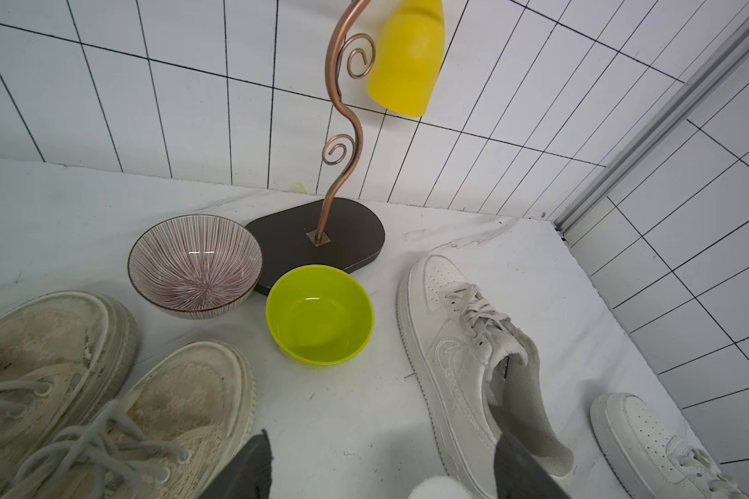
**If the white shoe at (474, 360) and the worn beige canvas sneaker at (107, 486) were packed into a tray keeping their left-to-right order from the photo, which end would the worn beige canvas sneaker go in, right or left?**
left

**A mislabeled point sits on the white shoe although it was supposed to mark the worn beige canvas sneaker. Is the mistake an offset to the left or right?**
right

**If the white shoe and the worn beige canvas sneaker were towed in a line straight toward the camera, would the white shoe be in front?**
no

**Suppose a haze effect is added that grows stronger toward the bottom of the picture; which of the white shoe or the worn beige canvas sneaker looks hazier?**
the worn beige canvas sneaker

**Picture a shutter sliding up over the image from the bottom. Which gets covered first: the worn beige canvas sneaker or the white shoe?**
the worn beige canvas sneaker

**A robot reported the worn beige canvas sneaker as the more distant object compared with the white shoe. Was that report accurate?**
no

